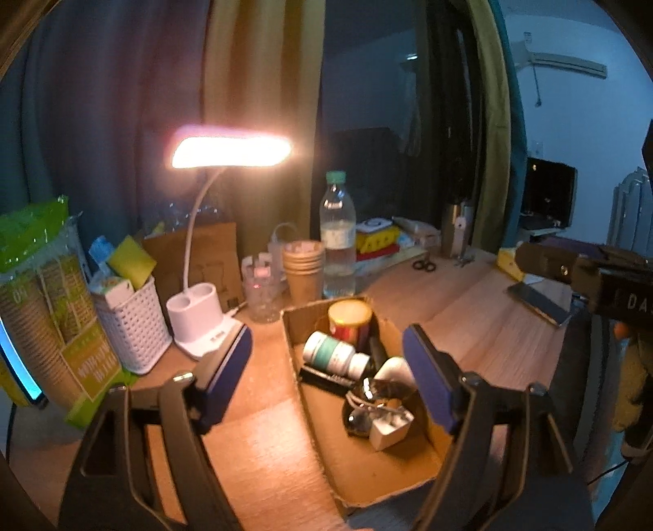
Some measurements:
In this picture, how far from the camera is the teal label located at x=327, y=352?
28.3 centimeters
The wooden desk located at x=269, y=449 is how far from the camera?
20.0 centimeters
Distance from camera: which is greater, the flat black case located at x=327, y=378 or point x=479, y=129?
point x=479, y=129
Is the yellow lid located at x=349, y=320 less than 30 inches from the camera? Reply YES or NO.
YES
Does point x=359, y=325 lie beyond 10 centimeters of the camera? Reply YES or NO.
YES
